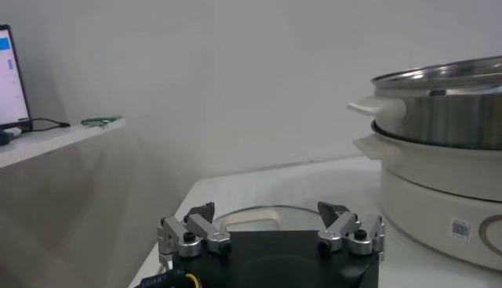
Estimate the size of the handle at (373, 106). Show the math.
True size ≈ 7.7 cm
Opposite edges: (347, 104), (405, 110)
Size in the image = √((405 - 347)² + (110 - 104)²) = 58 px
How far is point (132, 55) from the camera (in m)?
0.670
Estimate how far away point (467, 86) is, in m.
0.245
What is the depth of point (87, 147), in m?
0.751
